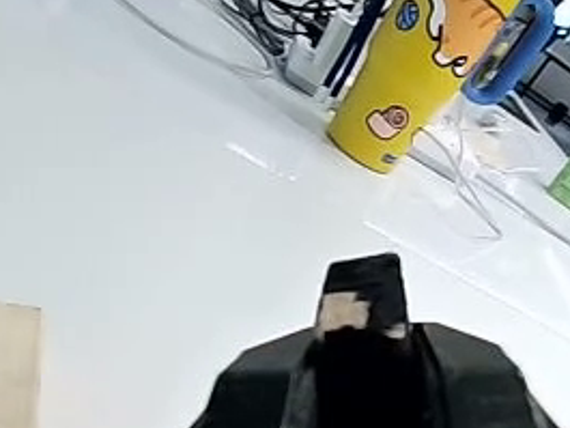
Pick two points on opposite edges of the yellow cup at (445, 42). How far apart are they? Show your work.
True span ≈ 7.7 cm
Edges: (390, 11), (476, 59)
Apparent span = √((476 − 390)² + (59 − 11)²) = 98 px
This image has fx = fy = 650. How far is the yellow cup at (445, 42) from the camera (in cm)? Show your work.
Distance = focal length × true span / apparent span = 650 × 7.7 / 98 = 51.1 cm
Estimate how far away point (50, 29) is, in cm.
38.9
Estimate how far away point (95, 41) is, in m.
0.413
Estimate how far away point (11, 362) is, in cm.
17.1
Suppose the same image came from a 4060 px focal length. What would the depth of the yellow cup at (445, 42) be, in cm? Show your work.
Distance = focal length × true span / apparent span = 4060 × 7.7 / 98 = 319.0 cm
